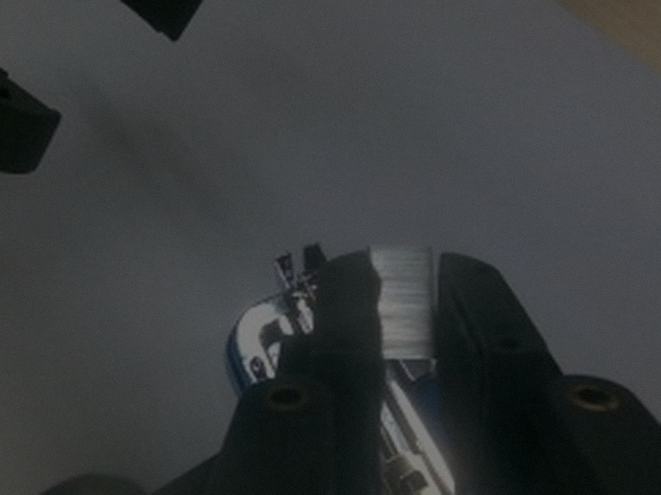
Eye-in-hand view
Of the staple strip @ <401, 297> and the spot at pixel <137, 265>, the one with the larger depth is the spot at pixel <137, 265>.
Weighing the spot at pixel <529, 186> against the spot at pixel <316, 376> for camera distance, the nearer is the spot at pixel <316, 376>.
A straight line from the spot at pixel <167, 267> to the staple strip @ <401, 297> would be 14.7 centimetres long.
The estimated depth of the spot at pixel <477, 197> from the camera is 24.2 centimetres.
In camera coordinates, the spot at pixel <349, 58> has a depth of 30.7 centimetres.
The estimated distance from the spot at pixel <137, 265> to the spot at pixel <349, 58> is 15.6 centimetres.
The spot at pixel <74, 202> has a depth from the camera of 24.7 centimetres.
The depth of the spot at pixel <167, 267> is 22.4 centimetres.
